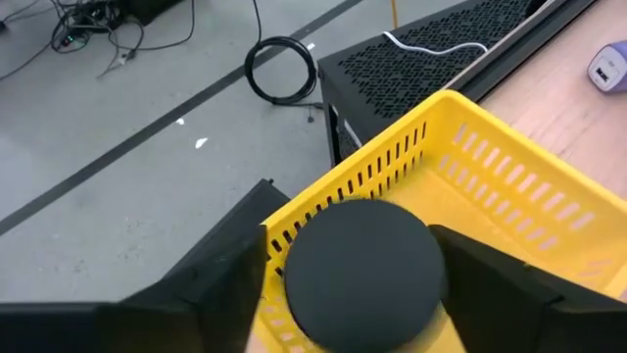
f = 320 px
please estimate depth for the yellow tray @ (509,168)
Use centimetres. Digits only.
16.5

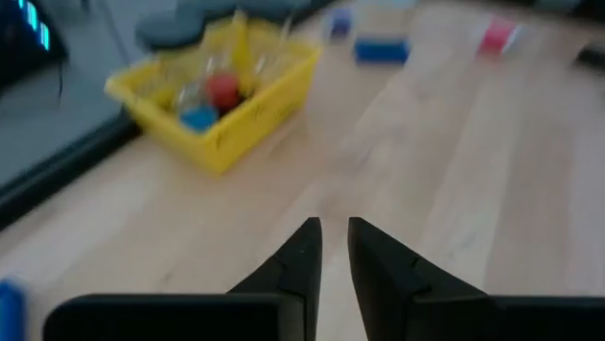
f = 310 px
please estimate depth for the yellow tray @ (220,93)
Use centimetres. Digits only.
28.9

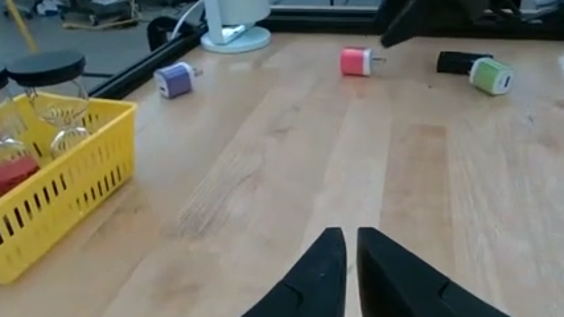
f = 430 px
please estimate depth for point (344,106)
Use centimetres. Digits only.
43.9

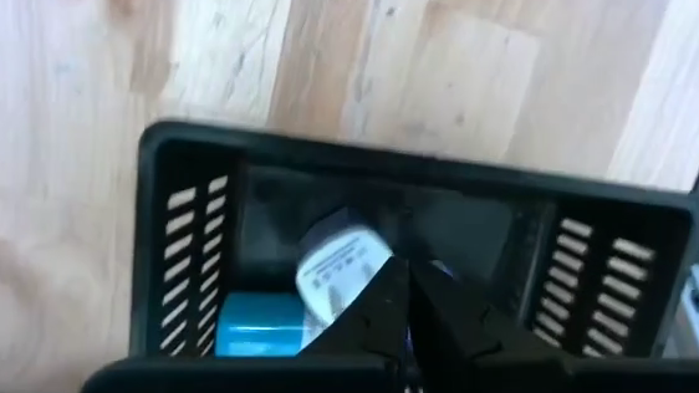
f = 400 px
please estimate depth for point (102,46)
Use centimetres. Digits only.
13.8

